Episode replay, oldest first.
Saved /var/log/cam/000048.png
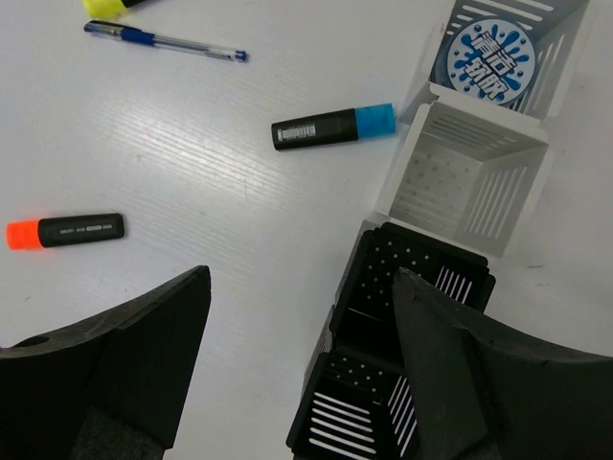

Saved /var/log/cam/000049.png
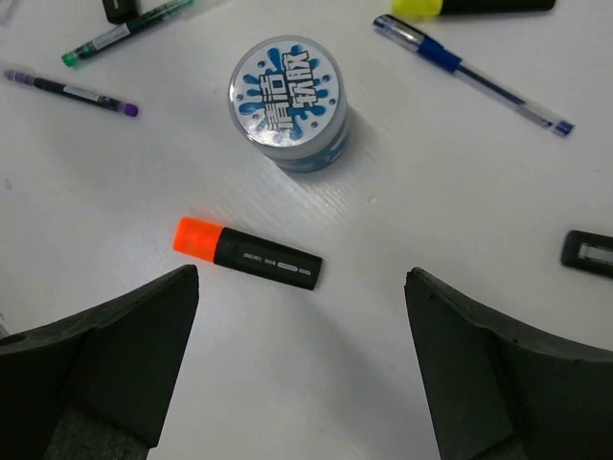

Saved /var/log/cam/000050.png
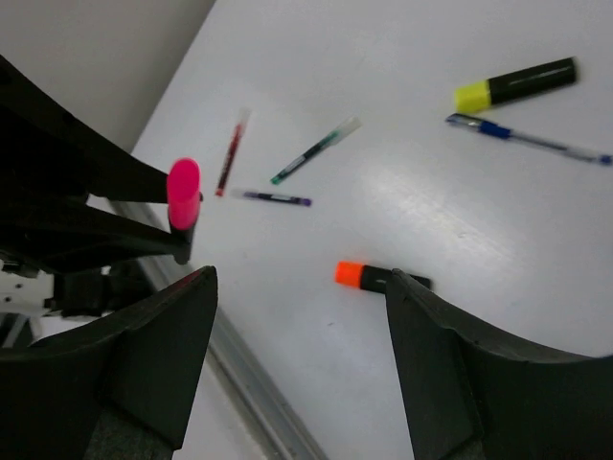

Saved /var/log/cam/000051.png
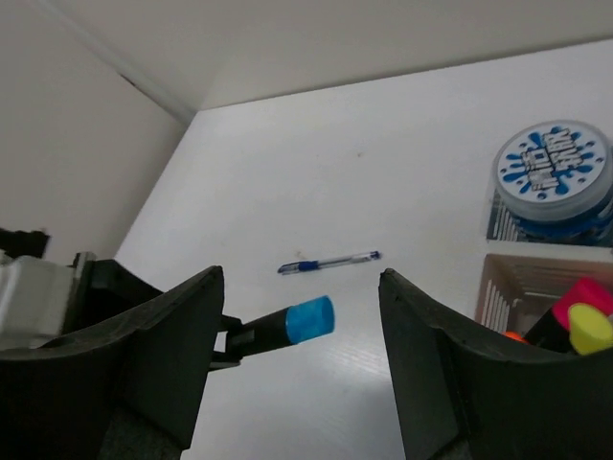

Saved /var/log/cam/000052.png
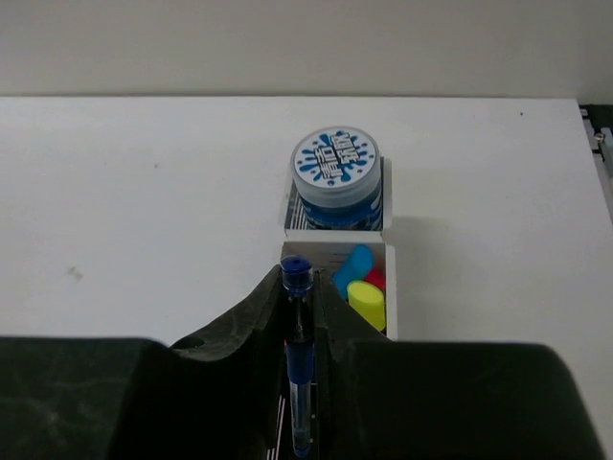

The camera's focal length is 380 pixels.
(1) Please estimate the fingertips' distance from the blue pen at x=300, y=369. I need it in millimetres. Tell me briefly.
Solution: The fingertips are 35 millimeters from the blue pen at x=300, y=369.
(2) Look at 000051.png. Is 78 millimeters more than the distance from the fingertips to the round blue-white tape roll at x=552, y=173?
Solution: No
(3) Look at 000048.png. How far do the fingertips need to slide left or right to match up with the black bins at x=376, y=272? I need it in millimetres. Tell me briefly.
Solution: About 59 millimeters right.
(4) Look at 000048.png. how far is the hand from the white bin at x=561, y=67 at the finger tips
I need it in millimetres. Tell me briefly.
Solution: Around 207 millimeters to the white bin at x=561, y=67.
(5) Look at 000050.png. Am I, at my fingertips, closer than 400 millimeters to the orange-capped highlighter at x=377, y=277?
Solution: Yes
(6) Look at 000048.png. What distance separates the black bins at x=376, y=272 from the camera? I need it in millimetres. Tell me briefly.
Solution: Approximately 334 millimeters.
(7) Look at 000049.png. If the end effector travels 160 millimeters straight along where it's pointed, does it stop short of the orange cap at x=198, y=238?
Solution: No
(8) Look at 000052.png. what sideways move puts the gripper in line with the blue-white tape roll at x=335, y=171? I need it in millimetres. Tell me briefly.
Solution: 19 millimeters right to line up with the blue-white tape roll at x=335, y=171.
